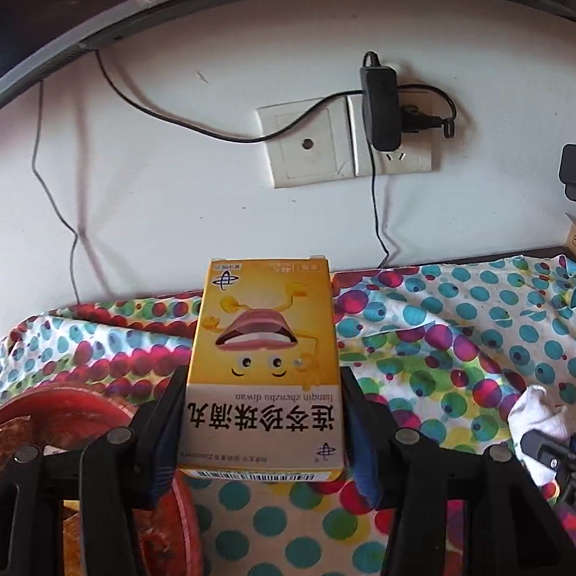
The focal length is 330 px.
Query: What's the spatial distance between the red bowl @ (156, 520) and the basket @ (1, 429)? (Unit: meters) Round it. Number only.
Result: 0.20
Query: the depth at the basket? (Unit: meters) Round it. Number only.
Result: 0.23
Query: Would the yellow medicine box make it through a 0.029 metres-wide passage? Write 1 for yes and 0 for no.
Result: 0
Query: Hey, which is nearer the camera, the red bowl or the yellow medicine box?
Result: yellow medicine box
